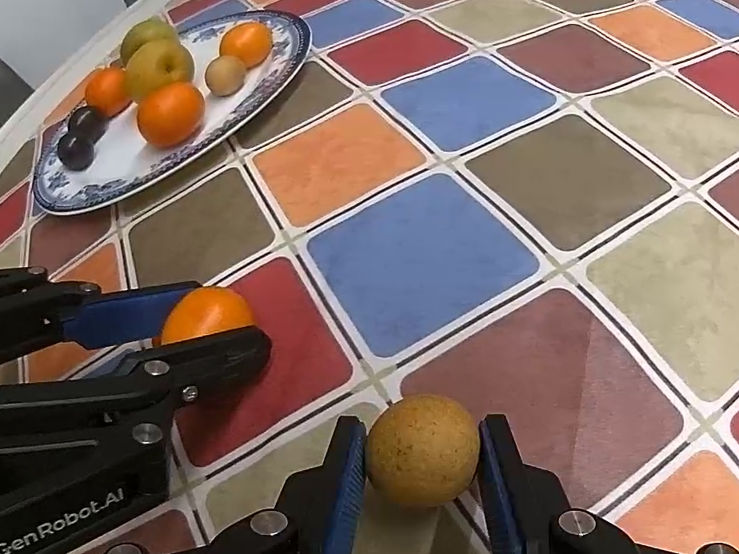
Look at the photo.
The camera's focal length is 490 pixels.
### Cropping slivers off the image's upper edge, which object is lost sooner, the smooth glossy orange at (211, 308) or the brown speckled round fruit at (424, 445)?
The smooth glossy orange

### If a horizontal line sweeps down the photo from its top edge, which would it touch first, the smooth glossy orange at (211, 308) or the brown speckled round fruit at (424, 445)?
The smooth glossy orange

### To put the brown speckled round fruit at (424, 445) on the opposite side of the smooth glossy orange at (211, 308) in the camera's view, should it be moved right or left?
Left

